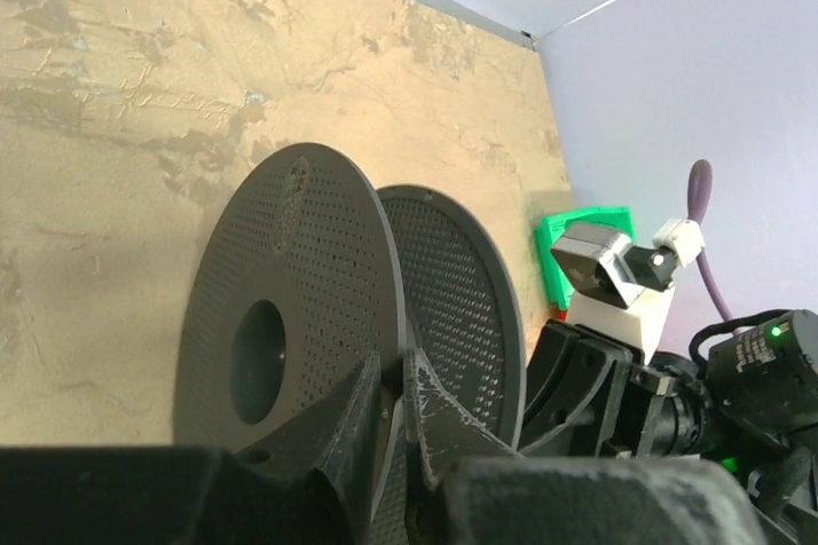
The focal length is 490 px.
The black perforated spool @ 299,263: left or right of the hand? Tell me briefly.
Left, that's it.
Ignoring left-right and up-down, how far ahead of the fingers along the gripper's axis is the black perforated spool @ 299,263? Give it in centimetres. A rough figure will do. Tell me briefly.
Around 6 centimetres to go.
